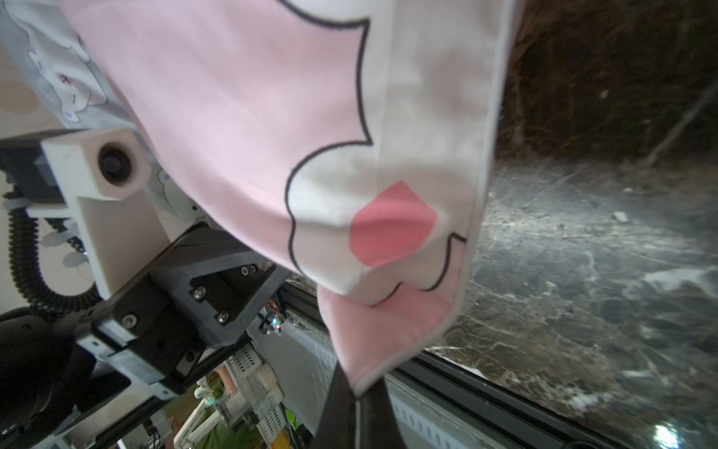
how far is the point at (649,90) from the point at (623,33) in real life I get 22 mm.
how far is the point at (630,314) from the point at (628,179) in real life I get 64 mm.
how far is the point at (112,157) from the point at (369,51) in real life I get 152 mm.
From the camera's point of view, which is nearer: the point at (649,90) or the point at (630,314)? The point at (649,90) is closer to the camera.
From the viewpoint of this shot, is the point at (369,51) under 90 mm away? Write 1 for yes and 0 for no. 1
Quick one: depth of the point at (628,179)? It's about 106 mm away.
